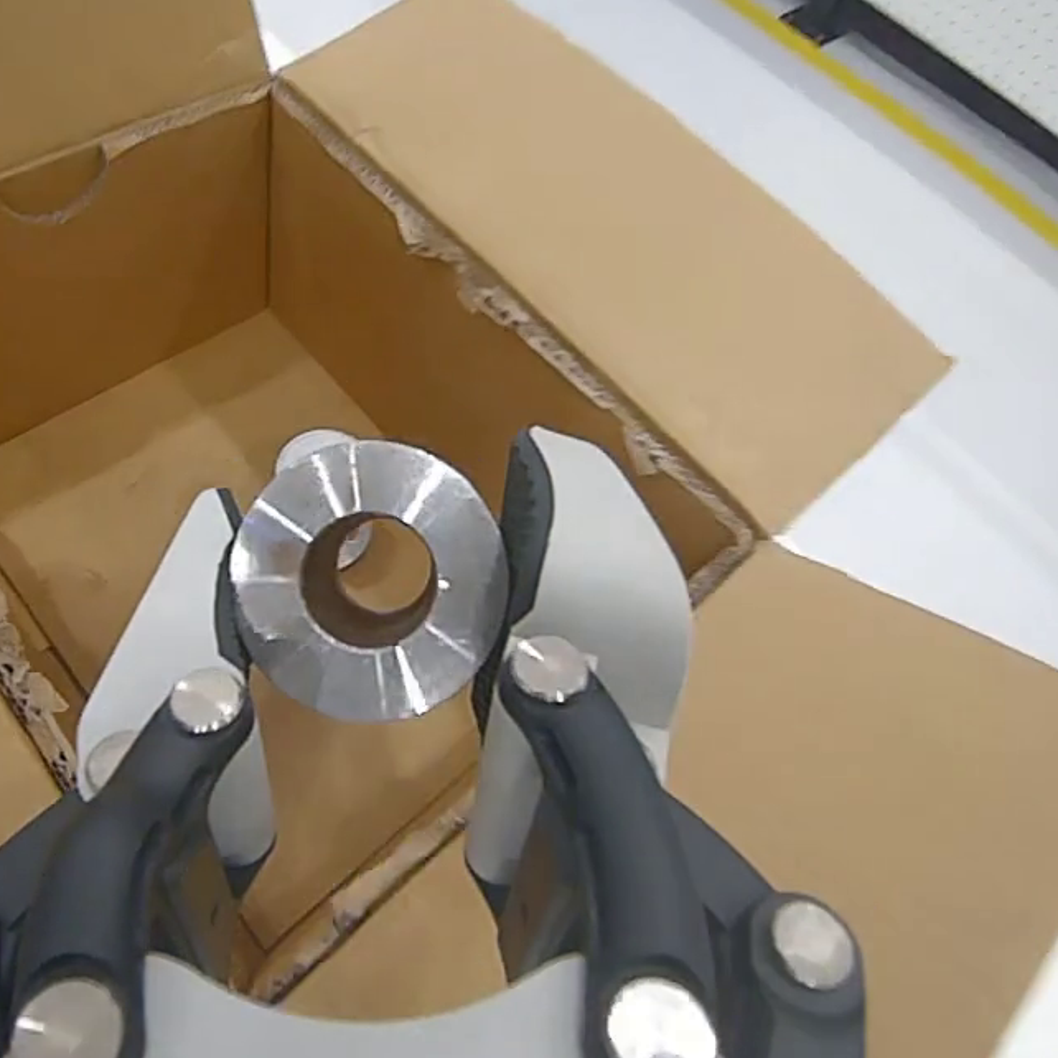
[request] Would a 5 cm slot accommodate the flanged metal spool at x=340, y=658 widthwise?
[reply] Yep
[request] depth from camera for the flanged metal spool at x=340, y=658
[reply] 0.103 m
